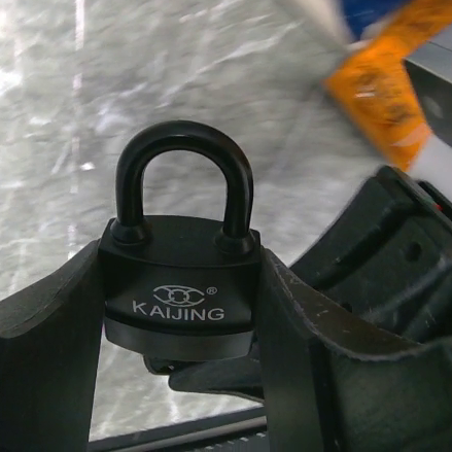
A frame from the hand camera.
(1) Compared with the shackle, does the black padlock have more room between it and the photo's bottom edge?
Solution: No.
(2) If pixels are streamed from the bottom row upward, does the shackle arrive before the black padlock?
Solution: No.
